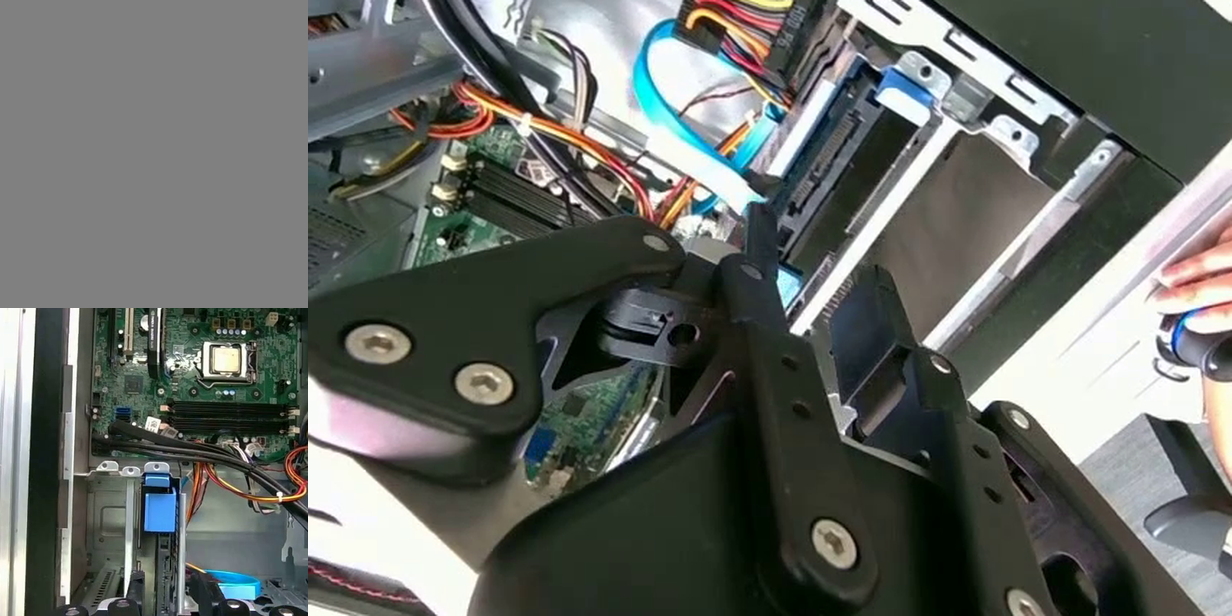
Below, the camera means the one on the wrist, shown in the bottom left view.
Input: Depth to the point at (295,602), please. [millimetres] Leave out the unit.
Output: 298
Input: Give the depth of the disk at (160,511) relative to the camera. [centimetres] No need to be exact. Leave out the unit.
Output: 20
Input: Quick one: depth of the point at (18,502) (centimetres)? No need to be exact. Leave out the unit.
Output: 36
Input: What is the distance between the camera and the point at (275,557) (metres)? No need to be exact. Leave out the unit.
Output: 0.35
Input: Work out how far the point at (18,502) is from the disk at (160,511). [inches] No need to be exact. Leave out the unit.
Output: 9
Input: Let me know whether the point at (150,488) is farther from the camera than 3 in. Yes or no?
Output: Yes
